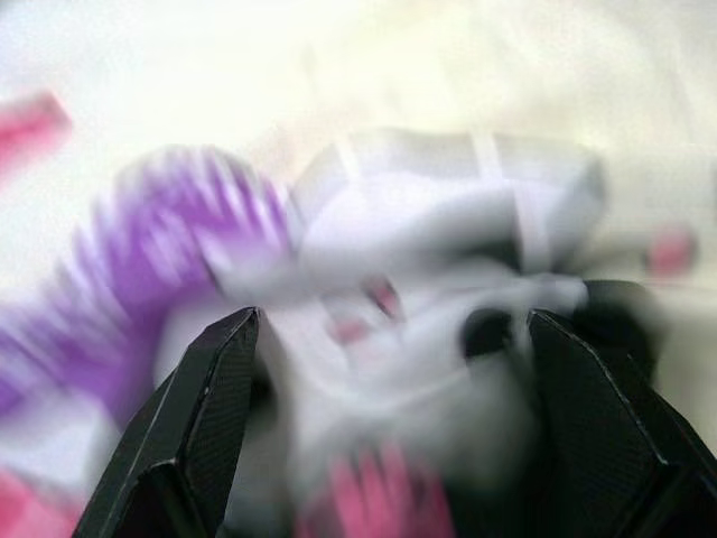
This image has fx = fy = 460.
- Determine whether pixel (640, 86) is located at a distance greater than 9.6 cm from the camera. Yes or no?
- Yes.
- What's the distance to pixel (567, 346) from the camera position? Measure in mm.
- ~87 mm.
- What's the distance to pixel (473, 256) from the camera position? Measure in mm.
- ~106 mm.
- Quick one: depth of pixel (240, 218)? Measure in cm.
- ~12.3 cm.
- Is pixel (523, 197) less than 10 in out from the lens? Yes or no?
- Yes.
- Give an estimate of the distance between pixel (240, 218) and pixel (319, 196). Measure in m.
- ~0.022 m.
